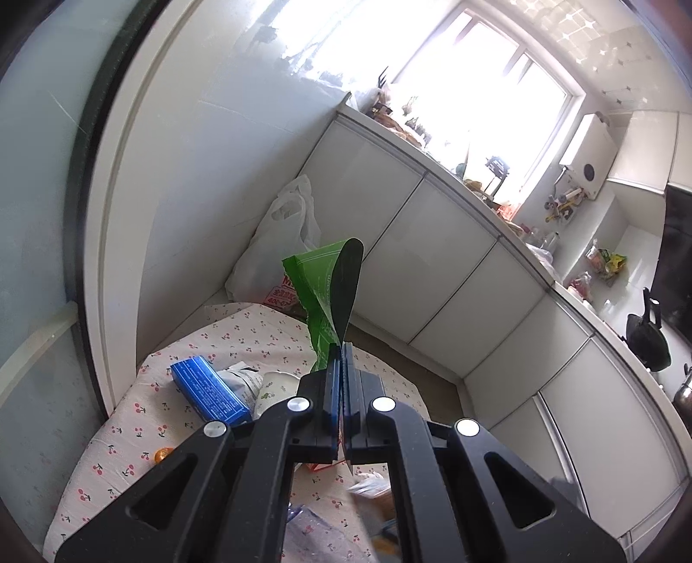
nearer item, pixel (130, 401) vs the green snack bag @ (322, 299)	green snack bag @ (322, 299)
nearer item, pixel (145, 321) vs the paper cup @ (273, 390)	paper cup @ (273, 390)
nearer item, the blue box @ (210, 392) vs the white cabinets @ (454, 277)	blue box
